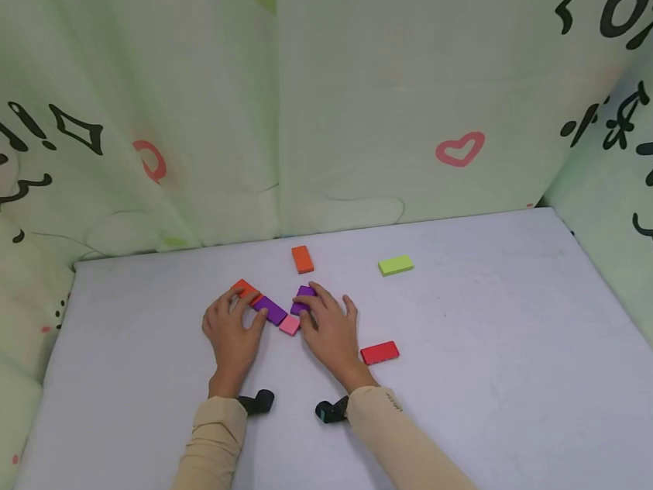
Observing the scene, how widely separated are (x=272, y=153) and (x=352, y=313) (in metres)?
0.328

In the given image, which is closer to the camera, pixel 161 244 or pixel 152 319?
pixel 152 319

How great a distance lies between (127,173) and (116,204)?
0.289ft

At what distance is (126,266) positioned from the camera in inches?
28.75

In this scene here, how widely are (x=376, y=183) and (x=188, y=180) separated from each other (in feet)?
1.073

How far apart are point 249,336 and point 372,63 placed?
481 millimetres

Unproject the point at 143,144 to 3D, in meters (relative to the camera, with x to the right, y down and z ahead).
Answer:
(-0.276, -0.168, 0.560)

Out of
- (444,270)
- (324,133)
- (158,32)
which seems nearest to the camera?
(158,32)

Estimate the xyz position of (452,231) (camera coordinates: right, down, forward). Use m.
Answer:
(0.257, -0.030, 0.781)

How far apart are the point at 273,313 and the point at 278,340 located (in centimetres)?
5.4

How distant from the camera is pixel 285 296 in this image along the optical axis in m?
0.681

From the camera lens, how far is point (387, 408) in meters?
0.491

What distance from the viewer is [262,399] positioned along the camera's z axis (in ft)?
1.871

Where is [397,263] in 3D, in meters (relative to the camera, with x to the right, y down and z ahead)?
(0.134, 0.040, 0.718)

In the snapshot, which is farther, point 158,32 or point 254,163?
point 254,163

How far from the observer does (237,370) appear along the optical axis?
56.1cm

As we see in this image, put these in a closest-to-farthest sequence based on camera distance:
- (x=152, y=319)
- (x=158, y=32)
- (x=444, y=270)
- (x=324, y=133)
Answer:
(x=158, y=32), (x=324, y=133), (x=152, y=319), (x=444, y=270)

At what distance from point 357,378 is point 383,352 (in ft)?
0.270

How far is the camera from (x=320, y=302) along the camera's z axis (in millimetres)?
643

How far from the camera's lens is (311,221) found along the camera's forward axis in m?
0.748

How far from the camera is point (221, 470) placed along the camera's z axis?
462 millimetres

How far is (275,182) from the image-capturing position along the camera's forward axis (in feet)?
2.122

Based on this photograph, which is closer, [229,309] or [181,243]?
[229,309]
